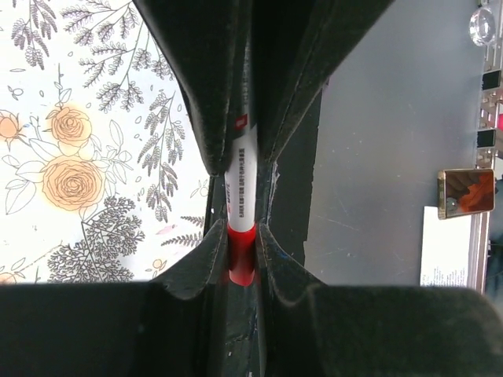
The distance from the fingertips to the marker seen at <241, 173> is 6.1 centimetres.
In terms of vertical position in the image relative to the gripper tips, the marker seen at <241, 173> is further up.
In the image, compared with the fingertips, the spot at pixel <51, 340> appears lower.
